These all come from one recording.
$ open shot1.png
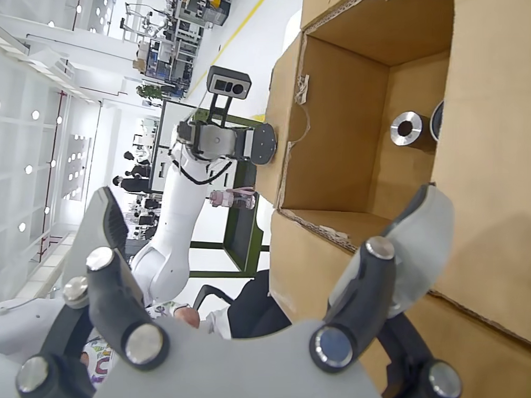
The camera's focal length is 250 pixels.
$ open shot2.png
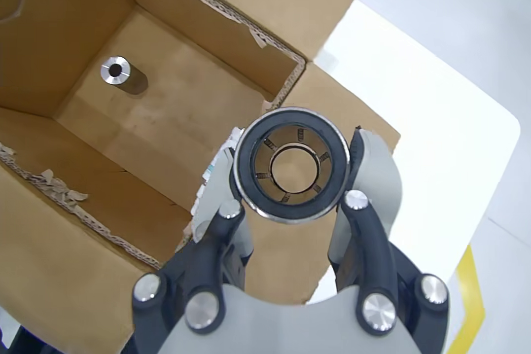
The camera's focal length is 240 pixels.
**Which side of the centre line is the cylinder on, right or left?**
left

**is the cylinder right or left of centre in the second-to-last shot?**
right

